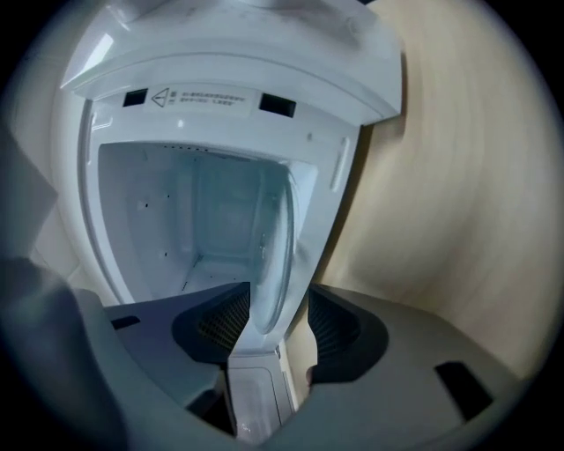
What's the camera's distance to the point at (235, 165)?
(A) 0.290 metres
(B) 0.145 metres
A
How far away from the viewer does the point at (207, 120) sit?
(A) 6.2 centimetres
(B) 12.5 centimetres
A
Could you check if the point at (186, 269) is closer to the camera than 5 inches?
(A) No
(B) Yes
A
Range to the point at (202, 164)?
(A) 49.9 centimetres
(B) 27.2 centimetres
B
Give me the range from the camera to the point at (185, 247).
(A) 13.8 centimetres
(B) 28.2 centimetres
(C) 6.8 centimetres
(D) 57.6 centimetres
B
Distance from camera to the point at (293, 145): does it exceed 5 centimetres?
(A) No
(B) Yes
B
